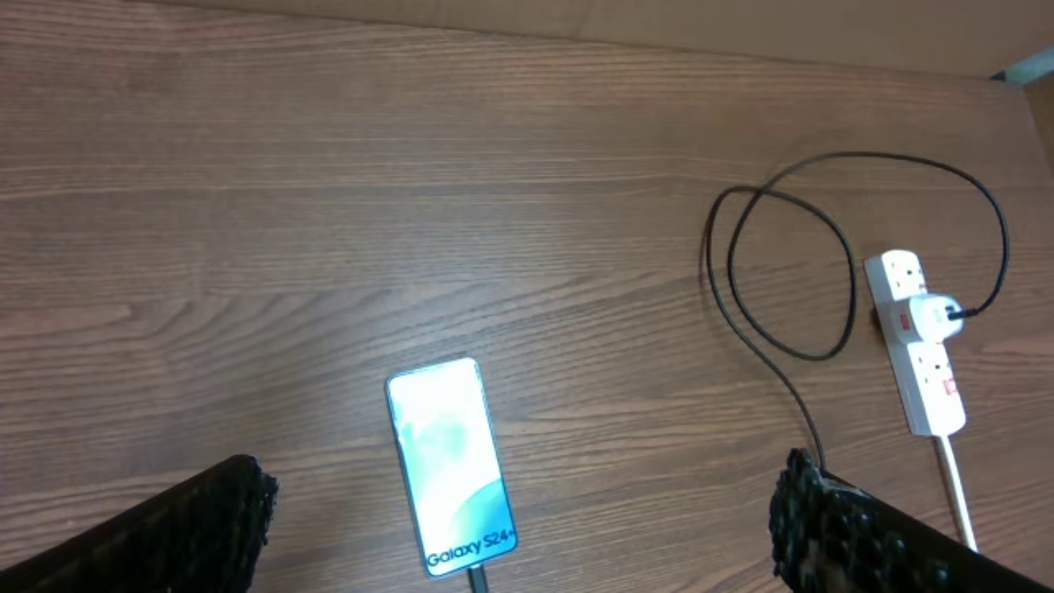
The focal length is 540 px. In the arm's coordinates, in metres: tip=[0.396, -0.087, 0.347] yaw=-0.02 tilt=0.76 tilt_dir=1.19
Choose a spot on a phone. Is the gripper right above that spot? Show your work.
Phone: at (437, 401)
Going straight down, the gripper lands at: (382, 443)
Offset right in the picture ≈ 0.040 m
Offset up in the picture ≈ 0.034 m
Picture right, in the arm's axes = (cos(yaw), sin(yaw)) = (cos(-0.02), sin(-0.02)) = (1.000, -0.020)
Picture up, in the arm's axes = (-sin(yaw), cos(yaw)) = (0.020, 1.000)
Move = offset right × picture right + offset up × picture up = 0.040 × (1.000, -0.020) + 0.034 × (0.020, 1.000) = (0.041, 0.033) m
New position = tip + move = (0.396, -0.087) + (0.041, 0.033) = (0.437, -0.054) m
Length of the move = √(0.041² + 0.033²) = 0.053 m
Lined up (within 0.02 m)? 0.053 ≥ 0.02, so no
